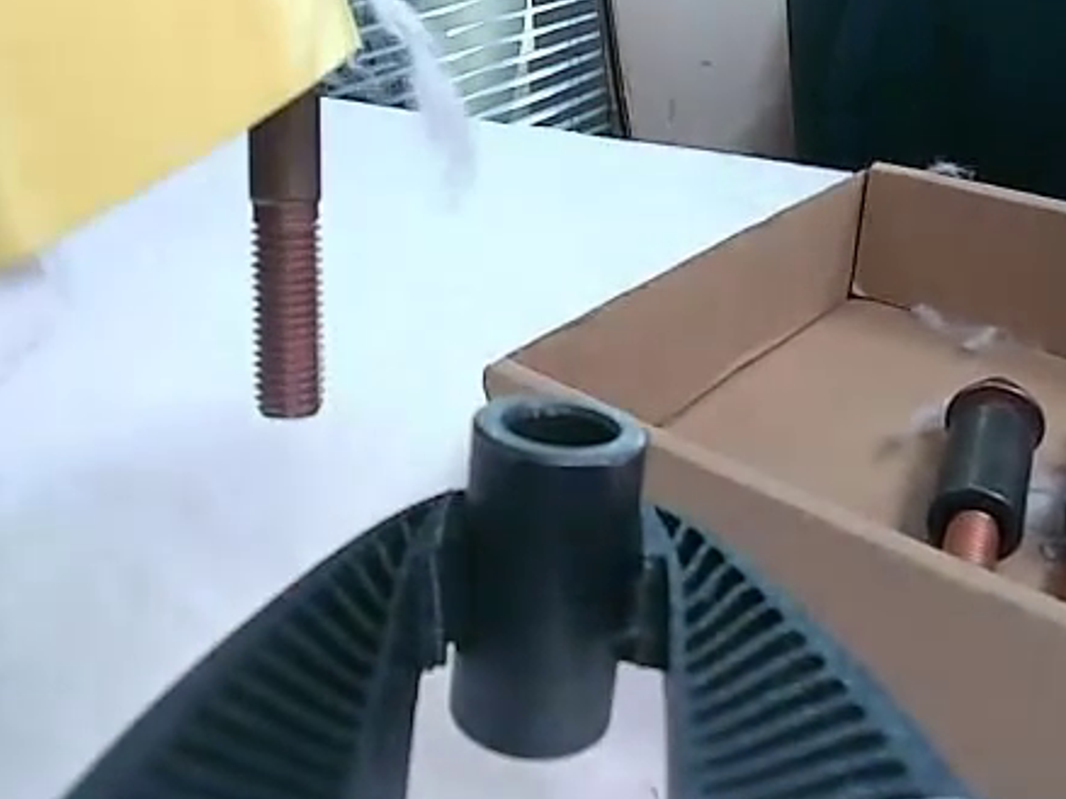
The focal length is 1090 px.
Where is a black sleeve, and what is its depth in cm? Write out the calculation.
Location: (549, 571)
Edges: (556, 399), (556, 758)
Size in pixels = 758 - 399 = 359 px
Actual size ~ 4.1 cm
Distance = focal length * actual size / size in pixels = 1090 * 4.1 / 359 = 12.4 cm
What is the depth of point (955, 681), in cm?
16.7
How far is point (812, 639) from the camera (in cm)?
10.1
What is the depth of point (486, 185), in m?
0.42
